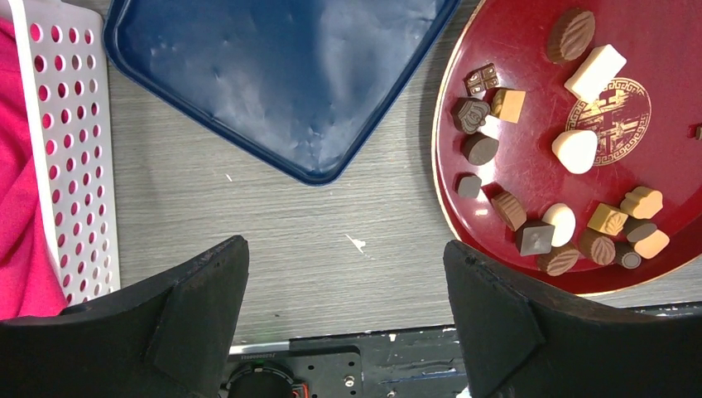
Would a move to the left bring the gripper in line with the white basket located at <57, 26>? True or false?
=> true
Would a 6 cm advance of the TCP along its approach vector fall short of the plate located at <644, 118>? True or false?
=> true
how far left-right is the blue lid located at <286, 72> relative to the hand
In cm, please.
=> Probably 4.4 cm to the left.
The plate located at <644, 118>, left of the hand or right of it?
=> Right!
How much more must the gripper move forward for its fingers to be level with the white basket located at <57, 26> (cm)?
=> Still 11.5 cm.
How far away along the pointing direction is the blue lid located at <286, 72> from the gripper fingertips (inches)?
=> Around 6.1 in forward.
